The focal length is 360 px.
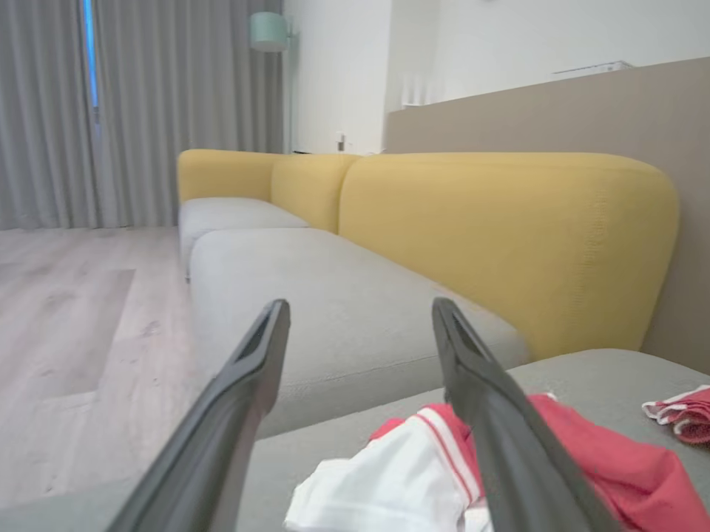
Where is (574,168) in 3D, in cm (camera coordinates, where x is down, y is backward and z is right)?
(-18.7, -69.4, 42.2)

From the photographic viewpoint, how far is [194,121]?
3.123 m

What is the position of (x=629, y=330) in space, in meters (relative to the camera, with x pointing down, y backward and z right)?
(0.138, -0.749, 0.587)

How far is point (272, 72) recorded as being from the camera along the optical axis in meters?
3.308

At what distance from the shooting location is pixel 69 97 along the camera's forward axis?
2.717m

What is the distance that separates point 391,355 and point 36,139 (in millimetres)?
3420

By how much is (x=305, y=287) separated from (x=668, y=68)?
0.927 meters

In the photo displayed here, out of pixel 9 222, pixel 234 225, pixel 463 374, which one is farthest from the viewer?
pixel 9 222

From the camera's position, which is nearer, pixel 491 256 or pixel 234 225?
pixel 491 256

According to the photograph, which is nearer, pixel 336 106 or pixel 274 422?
pixel 274 422

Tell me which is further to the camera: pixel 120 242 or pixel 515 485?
pixel 120 242

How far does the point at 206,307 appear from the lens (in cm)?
78.0

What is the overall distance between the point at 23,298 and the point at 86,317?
15.66 inches

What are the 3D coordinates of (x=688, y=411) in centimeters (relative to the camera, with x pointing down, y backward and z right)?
(14.2, -33.0, 32.5)

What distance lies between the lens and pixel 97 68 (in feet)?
9.037

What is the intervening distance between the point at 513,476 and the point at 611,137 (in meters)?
1.091

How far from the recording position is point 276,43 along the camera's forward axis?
2.773 metres

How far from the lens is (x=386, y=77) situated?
70.00 inches

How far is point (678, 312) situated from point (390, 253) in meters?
0.767

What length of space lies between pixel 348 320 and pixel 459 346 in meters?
0.543

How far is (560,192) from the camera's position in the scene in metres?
0.693

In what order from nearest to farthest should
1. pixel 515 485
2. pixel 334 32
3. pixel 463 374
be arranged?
pixel 515 485, pixel 463 374, pixel 334 32

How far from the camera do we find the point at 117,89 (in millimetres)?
2841
